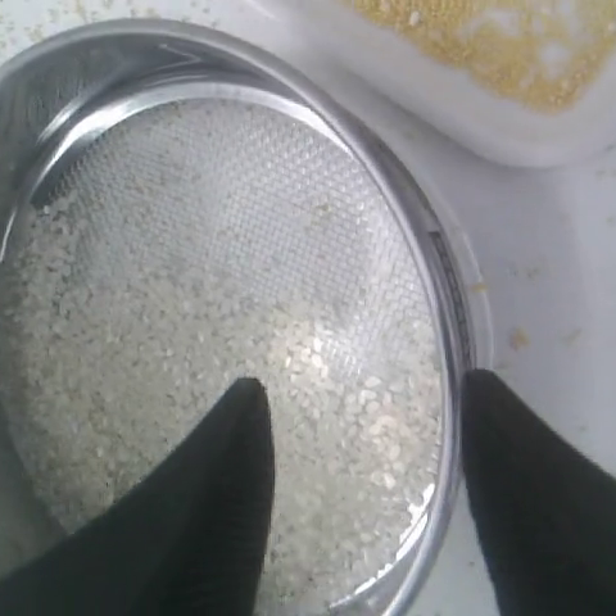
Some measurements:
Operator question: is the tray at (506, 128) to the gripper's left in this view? no
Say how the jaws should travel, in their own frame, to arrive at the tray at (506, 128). 4.6 cm right / 4.9 cm up / 8.3 cm forward
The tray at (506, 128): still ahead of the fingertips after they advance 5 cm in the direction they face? yes
